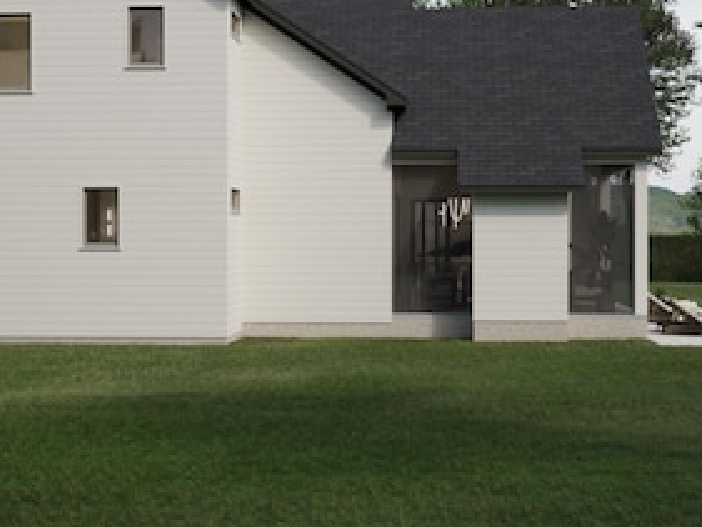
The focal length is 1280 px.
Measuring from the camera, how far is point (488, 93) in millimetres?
25537

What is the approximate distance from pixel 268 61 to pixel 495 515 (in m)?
15.8

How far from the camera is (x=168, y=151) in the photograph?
74.0 feet

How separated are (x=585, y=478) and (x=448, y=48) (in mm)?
17116

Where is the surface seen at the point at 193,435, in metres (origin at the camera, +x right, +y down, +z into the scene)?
(-1.60, 1.75, 13.05)

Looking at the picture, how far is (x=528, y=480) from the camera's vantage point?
10846 millimetres

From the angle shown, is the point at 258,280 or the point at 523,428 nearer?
the point at 523,428

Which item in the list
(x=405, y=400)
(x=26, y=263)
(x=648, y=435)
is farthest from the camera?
(x=26, y=263)

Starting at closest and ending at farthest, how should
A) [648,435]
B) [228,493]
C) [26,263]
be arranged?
[228,493] < [648,435] < [26,263]

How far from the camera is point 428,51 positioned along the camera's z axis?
26.7 meters

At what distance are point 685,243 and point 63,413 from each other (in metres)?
39.1

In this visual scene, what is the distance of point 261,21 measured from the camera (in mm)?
24117

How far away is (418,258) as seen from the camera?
24468 millimetres

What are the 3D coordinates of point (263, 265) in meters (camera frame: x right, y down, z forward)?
(-1.65, 0.04, 24.15)

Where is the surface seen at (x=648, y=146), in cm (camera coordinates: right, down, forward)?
(552, -218, 2366)

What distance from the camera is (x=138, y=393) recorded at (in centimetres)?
1636

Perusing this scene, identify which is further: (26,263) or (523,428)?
(26,263)

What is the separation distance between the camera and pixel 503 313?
924 inches

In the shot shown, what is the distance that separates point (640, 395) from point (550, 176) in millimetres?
7674

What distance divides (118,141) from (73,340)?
3.65 metres

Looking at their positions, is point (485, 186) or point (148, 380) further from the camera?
point (485, 186)

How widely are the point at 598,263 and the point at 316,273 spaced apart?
18.2ft

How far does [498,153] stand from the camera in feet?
78.1
